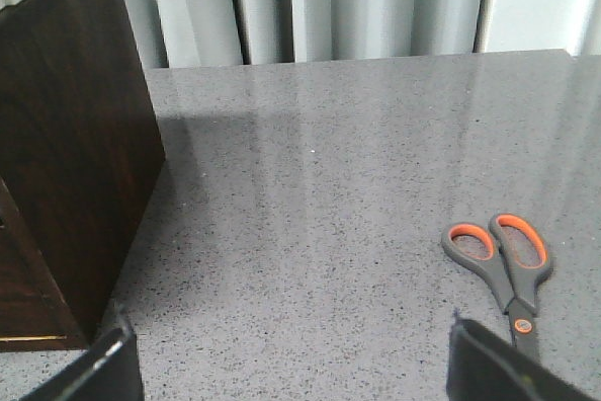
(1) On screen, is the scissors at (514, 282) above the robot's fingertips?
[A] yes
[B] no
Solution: [A]
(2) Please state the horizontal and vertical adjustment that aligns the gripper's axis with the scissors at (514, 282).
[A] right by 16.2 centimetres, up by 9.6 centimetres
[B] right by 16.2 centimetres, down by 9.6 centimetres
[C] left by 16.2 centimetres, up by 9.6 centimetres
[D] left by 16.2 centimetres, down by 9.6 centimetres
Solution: [B]
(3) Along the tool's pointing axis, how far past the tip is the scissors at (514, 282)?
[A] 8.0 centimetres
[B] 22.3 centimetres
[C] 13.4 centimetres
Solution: [B]
